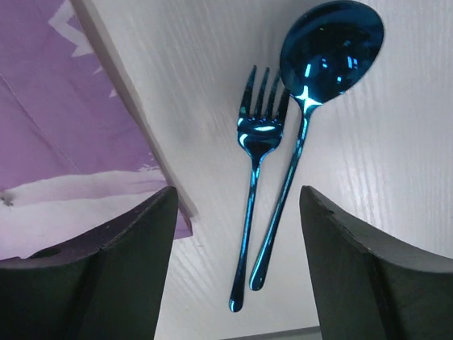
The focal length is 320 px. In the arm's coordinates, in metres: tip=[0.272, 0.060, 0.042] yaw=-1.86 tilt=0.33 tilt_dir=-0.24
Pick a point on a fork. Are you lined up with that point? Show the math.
Fork: pixel (259, 132)
Going straight down, the gripper lands at: (239, 158)
Gap right in the image: about 0.010 m
Gap up in the image: about 0.019 m
Image right, in the arm's axes = (cos(yaw), sin(yaw)) = (cos(-1.86), sin(-1.86)) = (-0.285, -0.958)
Image up, in the arm's axes = (-sin(yaw), cos(yaw)) = (0.958, -0.285)
Move = gap right * image right + gap up * image up = 0.010 * (-0.285, -0.958) + 0.019 * (0.958, -0.285) = (0.015, -0.015) m
New position = tip + move = (0.272, 0.060) + (0.015, -0.015) = (0.287, 0.045) m
Length of the move = sqrt(0.015^2 + (-0.015)^2) = 0.021 m
Lined up (within 0.02 m)? 0.021 >= 0.02, so no
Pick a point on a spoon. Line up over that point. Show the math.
Spoon: pixel (332, 45)
Going straight down, the gripper lands at: (239, 158)
Gap right in the image: about 0.036 m
Gap up in the image: about 0.067 m
Image right, in the arm's axes = (cos(yaw), sin(yaw)) = (cos(-1.86), sin(-1.86)) = (-0.285, -0.958)
Image up, in the arm's axes = (-sin(yaw), cos(yaw)) = (0.958, -0.285)
Move = gap right * image right + gap up * image up = 0.036 * (-0.285, -0.958) + 0.067 * (0.958, -0.285) = (0.054, -0.054) m
New position = tip + move = (0.272, 0.060) + (0.054, -0.054) = (0.326, 0.006) m
Length of the move = sqrt(0.054^2 + (-0.054)^2) = 0.076 m
Lined up before moving (within 0.02 m)? 0.076 >= 0.02, so no
